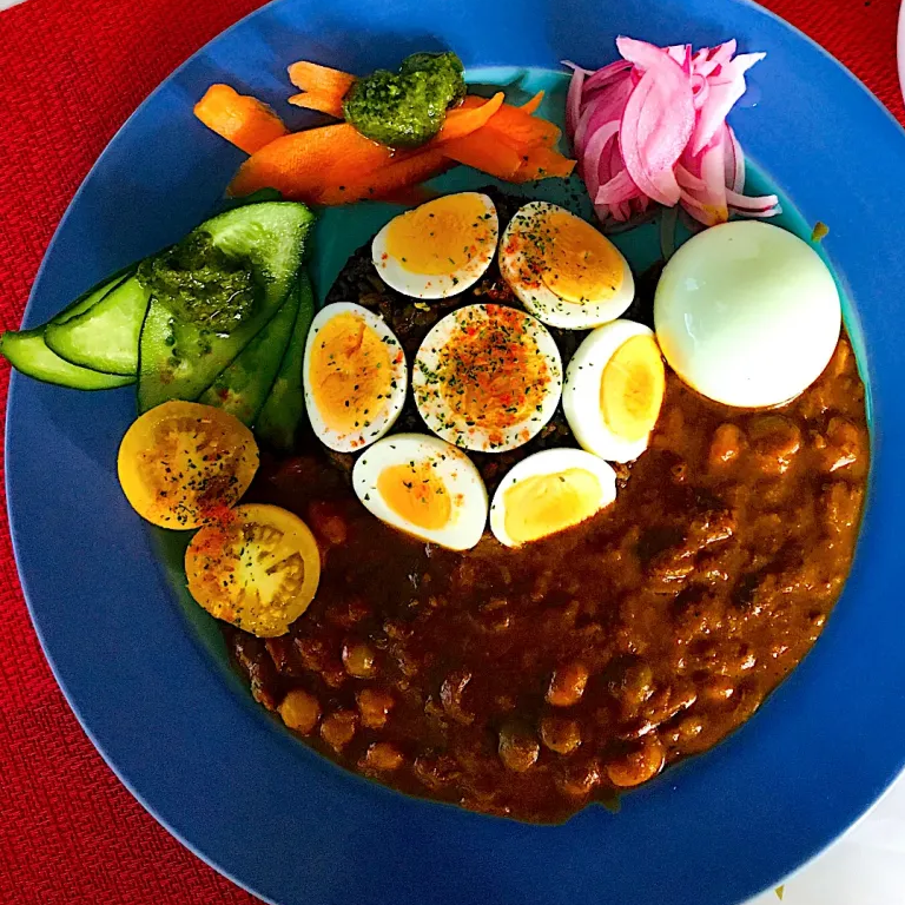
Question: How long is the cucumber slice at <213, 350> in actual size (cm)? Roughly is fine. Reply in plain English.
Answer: Along its longest axis, the cucumber slice at <213, 350> measures 7 cm.

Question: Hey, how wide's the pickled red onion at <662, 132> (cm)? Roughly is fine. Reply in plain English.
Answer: To fit around the pickled red onion at <662, 132>, the fingers should spread 6 cm.

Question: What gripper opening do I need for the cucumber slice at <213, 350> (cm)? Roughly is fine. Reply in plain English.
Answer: In reality, the cucumber slice at <213, 350> is 3 cm wide.

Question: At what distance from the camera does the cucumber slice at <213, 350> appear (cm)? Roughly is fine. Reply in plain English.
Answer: Along the camera's viewing axis, the cucumber slice at <213, 350> is 40 cm out.

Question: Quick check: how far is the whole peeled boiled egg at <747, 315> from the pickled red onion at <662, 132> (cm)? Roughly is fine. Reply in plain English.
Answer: Taking depth into account, the whole peeled boiled egg at <747, 315> and the pickled red onion at <662, 132> are 6 cm apart.

